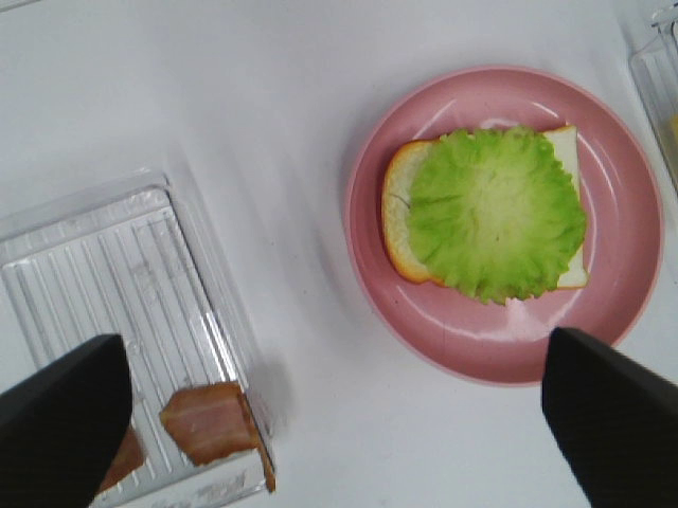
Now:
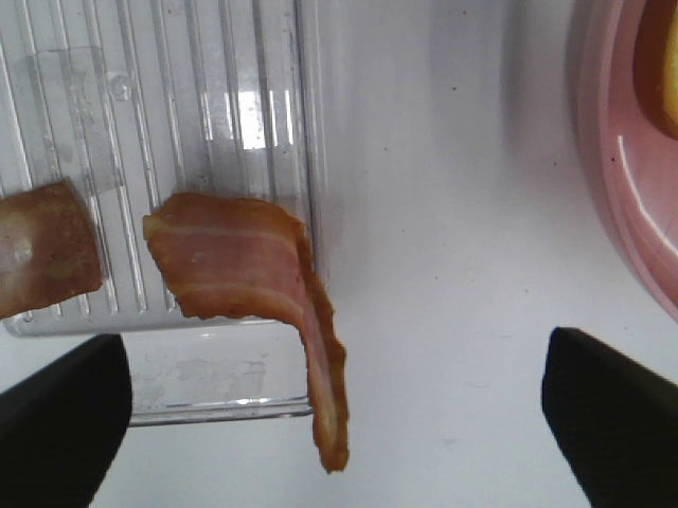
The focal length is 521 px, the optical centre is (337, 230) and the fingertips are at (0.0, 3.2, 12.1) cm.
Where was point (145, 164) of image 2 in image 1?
[154, 384]
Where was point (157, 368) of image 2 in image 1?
[185, 497]
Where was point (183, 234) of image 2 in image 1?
[183, 416]
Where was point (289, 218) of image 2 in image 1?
[236, 387]
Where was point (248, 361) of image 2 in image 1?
[235, 476]
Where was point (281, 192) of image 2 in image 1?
[230, 373]
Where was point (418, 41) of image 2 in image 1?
[278, 274]
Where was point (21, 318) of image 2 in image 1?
[100, 497]
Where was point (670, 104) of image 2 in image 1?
[394, 259]
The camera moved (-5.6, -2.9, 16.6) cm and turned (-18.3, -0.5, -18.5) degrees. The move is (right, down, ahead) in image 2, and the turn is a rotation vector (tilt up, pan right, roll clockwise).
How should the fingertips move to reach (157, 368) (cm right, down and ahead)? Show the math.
In image 1: (185, 497)
Lens distortion: small
Without the rotation = (185, 497) rotated by (18.3, 0.5, 18.5) degrees = (158, 259)
Disparity in y = 259 - 368 = -109 px
Pixels from centre = 259 - 230 = 29 px
Depth = (focal length * move down - pixels from centre * move ahead) / disparity = (521 * (-2.9) - 29 * 16.6) / (-109) = (-1510.9 - 481.4) / (-109) = -1992.3 / (-109) = 18.3 cm
Right of the camera = (x - centre x) * depth / focal length = (157 - 337) * 18.3 / 521 = -6.3 cm
Down from the camera = (y - centre y) * depth / focal length = (368 - 230) * 18.3 / 521 = 4.8 cm
Offset = (right, down, depth) - fingertips = (-6.3, 4.8, 18.3) - (0.0, 3.2, 12.1) = (-6.3, 1.6, 6.2) cm
Would the fingertips close on that exact spot? no
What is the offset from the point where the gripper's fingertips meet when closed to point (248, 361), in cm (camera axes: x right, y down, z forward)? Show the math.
In image 1: (235, 476)
Lens distortion: small
Without the rotation = (235, 476) rotated by (18.3, 0.5, 18.5) degrees = (206, 257)
Disparity in y = 257 - 361 = -104 px
Pixels from centre = 257 - 230 = 27 px
Depth = (focal length * move down - pixels from centre * move ahead) / disparity = (521 * (-2.9) - 27 * 16.6) / (-104) = (-1510.9 - 448.2) / (-104) = -1959.1 / (-104) = 18.8 cm
Right of the camera = (x - centre x) * depth / focal length = (248 - 337) * 18.8 / 521 = -3.2 cm
Down from the camera = (y - centre y) * depth / focal length = (361 - 230) * 18.8 / 521 = 4.7 cm
Offset = (right, down, depth) - fingertips = (-3.2, 4.7, 18.8) - (0.0, 3.2, 12.1) = (-3.2, 1.5, 6.7) cm
Would the fingertips close on that exact spot? no
